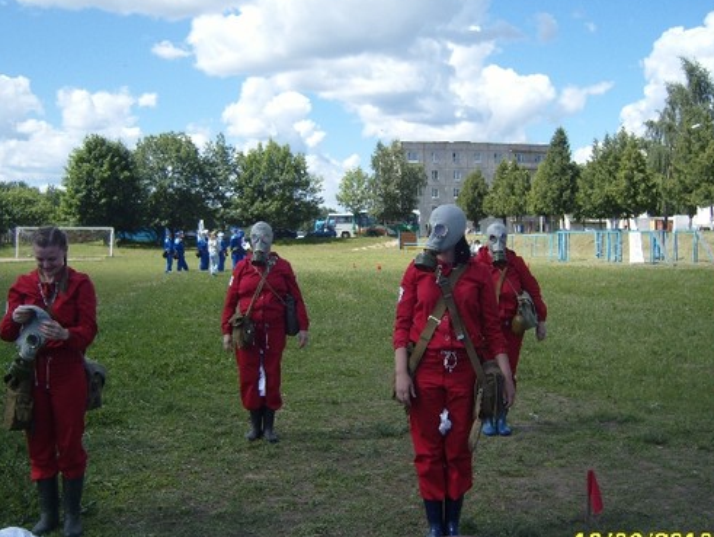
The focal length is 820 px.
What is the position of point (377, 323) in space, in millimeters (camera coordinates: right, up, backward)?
(481, -1310, -19482)

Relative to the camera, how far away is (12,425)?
5734mm

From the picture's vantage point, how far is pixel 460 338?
5.56m

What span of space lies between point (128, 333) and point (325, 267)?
91.4 feet

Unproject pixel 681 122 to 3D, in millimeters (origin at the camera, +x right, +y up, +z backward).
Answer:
(28025, 12559, -71485)

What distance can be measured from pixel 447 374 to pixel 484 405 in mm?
335

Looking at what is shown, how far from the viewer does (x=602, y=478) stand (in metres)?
7.64

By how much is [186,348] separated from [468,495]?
370 inches

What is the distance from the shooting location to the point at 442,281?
5677 millimetres

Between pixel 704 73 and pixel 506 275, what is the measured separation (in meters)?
71.3

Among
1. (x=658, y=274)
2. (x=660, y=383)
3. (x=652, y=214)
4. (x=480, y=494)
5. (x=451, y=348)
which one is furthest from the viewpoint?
(x=652, y=214)

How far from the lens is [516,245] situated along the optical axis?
61.4 metres

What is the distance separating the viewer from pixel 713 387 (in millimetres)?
11581

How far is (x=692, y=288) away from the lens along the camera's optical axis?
1006 inches

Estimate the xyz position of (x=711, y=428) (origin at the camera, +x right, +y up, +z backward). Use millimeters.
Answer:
(4048, -1826, -9380)

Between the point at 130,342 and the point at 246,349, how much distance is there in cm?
782

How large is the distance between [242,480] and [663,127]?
73362 millimetres

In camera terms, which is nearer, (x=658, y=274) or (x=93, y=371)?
(x=93, y=371)

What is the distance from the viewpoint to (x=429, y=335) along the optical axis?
18.3 feet

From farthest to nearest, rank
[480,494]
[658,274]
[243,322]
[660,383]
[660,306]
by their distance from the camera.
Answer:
1. [658,274]
2. [660,306]
3. [660,383]
4. [243,322]
5. [480,494]

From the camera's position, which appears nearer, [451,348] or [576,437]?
[451,348]

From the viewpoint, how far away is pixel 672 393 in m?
11.3

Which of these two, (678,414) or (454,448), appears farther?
(678,414)
